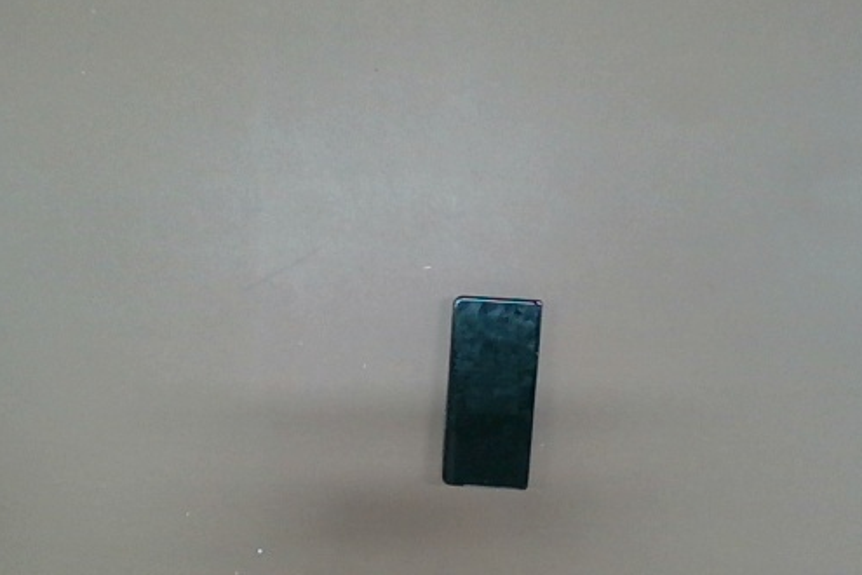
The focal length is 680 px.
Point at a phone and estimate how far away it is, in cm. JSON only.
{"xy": [495, 331], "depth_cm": 54.9}
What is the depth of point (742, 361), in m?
0.558
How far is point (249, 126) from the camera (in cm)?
53.0
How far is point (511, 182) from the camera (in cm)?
53.8
